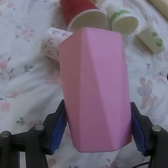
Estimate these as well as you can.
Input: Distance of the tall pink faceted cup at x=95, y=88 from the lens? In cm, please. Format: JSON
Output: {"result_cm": 8.3}
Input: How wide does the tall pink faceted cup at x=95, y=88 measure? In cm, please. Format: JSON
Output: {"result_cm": 5.1}
